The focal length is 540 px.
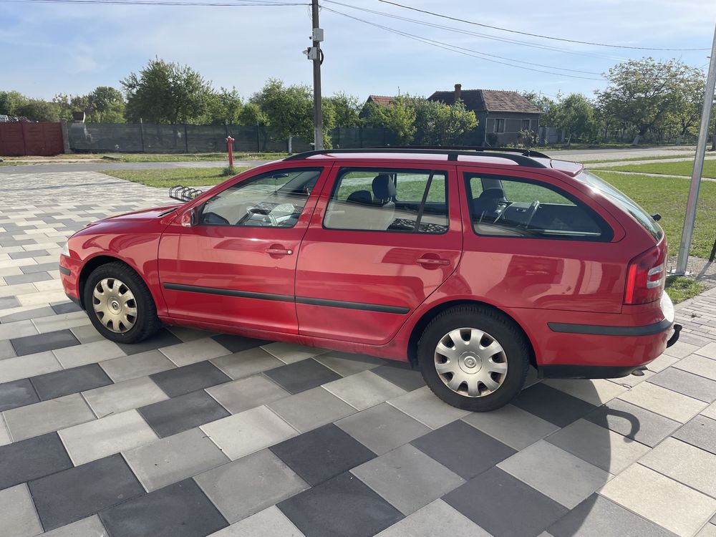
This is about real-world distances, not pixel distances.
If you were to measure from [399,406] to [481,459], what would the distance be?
0.74 metres

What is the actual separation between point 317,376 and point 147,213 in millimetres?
2120

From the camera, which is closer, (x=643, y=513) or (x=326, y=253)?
(x=643, y=513)

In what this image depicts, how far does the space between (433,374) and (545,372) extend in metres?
0.72

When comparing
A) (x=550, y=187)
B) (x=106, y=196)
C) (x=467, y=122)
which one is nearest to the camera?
(x=550, y=187)

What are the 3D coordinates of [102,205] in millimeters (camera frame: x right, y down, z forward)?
(-5940, -1470, 12602)

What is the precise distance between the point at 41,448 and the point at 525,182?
3347mm

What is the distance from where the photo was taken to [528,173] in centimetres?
352

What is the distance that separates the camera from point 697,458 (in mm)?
3170

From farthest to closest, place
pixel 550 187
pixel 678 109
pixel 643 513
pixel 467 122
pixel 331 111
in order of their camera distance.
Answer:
1. pixel 678 109
2. pixel 467 122
3. pixel 331 111
4. pixel 550 187
5. pixel 643 513

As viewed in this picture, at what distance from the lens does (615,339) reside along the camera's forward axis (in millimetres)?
3238

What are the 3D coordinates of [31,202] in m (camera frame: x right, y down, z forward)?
(-7.73, -1.55, 12.88)

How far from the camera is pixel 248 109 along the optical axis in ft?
130

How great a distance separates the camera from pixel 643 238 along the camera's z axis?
325cm

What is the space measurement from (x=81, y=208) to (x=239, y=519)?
1127cm

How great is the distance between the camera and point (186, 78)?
38.1 m

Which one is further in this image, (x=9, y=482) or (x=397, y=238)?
(x=397, y=238)

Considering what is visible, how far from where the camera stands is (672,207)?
12742 mm

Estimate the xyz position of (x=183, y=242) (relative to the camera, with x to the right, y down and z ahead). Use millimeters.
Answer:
(-1369, -205, 4266)

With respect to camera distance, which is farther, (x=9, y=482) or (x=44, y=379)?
(x=44, y=379)

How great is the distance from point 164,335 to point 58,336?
36.2 inches

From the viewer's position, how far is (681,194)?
1517cm

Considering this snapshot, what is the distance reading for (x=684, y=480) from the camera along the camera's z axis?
9.74ft
